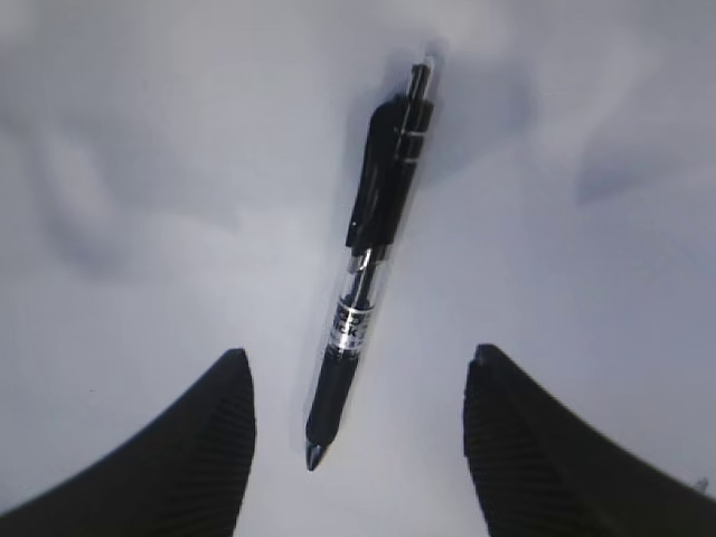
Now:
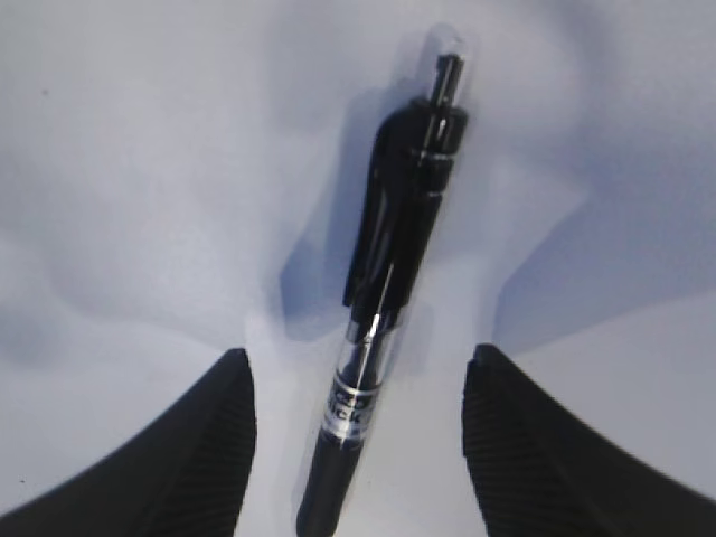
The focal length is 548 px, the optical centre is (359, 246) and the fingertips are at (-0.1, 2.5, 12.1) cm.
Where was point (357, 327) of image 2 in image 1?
[355, 260]
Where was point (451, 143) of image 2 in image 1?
[422, 124]
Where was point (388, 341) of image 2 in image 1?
[379, 271]
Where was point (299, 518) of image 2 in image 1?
[307, 422]
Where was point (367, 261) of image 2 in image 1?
[363, 209]
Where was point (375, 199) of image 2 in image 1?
[369, 168]
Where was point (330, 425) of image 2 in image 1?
[334, 339]
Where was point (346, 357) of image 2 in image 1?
[347, 286]
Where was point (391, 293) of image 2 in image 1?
[380, 234]
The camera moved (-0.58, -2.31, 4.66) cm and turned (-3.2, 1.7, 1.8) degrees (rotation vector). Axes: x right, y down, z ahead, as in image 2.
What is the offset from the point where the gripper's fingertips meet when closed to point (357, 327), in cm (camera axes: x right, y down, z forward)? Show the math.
Same point in image 1: (355, 260)
Lens distortion: small
Without the rotation = (355, 260) rotated by (3.2, -1.7, -1.8) degrees = (339, 230)
Disparity in y = 230 - 327 = -97 px
Pixels from centre = 230 - 246 = -16 px
Depth = (focal length × move down - pixels from centre × move ahead) / disparity = (548 × (-2.31) - (-16) × 4.66) / (-97) = (-1265.88 - (-74.56)) / (-97) = -1191.32 / (-97) = 12.3 cm
Right of the camera = (x - centre x) × depth / focal length = (357 - 359) × 12.3 / 548 = 0.0 cm
Down from the camera = (y - centre y) × depth / focal length = (327 - 246) × 12.3 / 548 = 1.8 cm
From the fingertips = (right, down, depth) - fingertips = (0.0, 1.8, 12.3) - (-0.1, 2.5, 12.1) = (0.1, -0.7, 0.2) cm
If I closed now, would that point be between the fingertips? maybe
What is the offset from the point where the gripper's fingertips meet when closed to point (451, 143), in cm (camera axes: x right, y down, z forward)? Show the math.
Same point in image 1: (422, 124)
Lens distortion: small
Without the rotation = (422, 124) rotated by (3.2, -1.7, -1.8) degrees = (402, 90)
Disparity in y = 90 - 143 = -53 px
Pixels from centre = 90 - 246 = -156 px
Depth = (focal length × move down - pixels from centre × move ahead) / disparity = (548 × (-2.31) - (-156) × 4.66) / (-53) = (-1265.88 - (-726.96)) / (-53) = -538.92 / (-53) = 10.2 cm
Right of the camera = (x - centre x) × depth / focal length = (451 - 359) × 10.2 / 548 = 1.7 cm
Down from the camera = (y - centre y) × depth / focal length = (143 - 246) × 10.2 / 548 = -1.9 cm
From the fingertips = (right, down, depth) - fingertips = (1.7, -1.9, 10.2) - (-0.1, 2.5, 12.1) = (1.8, -4.4, -1.9) cm
If I closed now, would that point be between the fingertips? no
